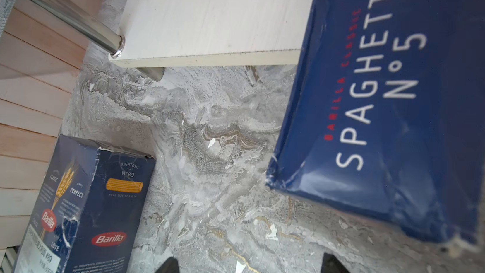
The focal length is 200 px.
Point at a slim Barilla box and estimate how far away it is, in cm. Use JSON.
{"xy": [70, 270], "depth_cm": 21.0}
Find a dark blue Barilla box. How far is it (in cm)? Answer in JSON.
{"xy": [380, 152], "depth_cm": 6.6}
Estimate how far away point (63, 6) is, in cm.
20.9
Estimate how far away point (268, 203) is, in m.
0.190
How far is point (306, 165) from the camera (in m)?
0.078
